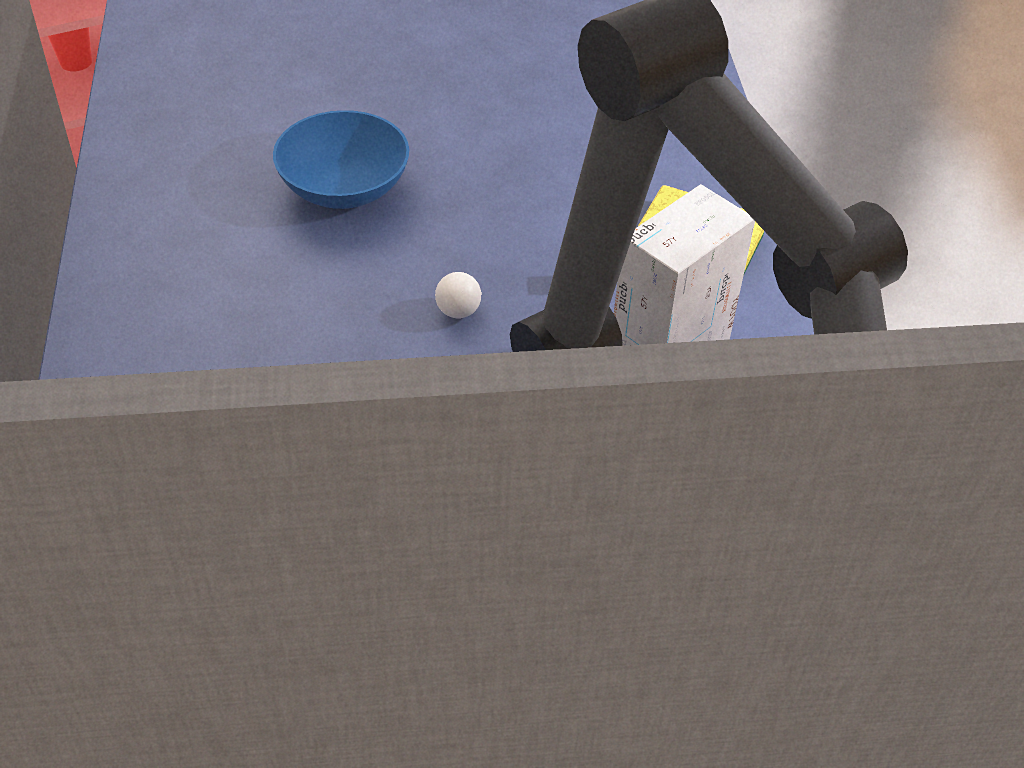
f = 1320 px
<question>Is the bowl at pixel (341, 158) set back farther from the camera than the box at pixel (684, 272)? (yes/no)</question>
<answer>Yes.</answer>
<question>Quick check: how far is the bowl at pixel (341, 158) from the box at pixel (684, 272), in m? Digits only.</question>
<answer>0.48</answer>
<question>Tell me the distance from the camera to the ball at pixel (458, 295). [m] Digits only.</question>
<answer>1.20</answer>
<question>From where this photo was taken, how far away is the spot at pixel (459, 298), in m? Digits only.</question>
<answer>1.20</answer>
